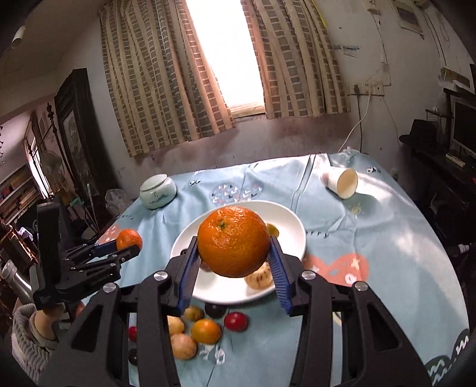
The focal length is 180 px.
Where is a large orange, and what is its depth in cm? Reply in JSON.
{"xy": [233, 241], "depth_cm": 9.3}
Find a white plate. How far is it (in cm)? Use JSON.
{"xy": [293, 238], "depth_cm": 31.5}
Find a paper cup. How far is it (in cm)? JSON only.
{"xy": [342, 182], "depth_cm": 36.5}
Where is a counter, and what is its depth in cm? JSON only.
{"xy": [387, 253], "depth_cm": 21.5}
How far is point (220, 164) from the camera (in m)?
1.236
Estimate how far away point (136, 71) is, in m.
0.930
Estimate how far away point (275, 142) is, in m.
1.076
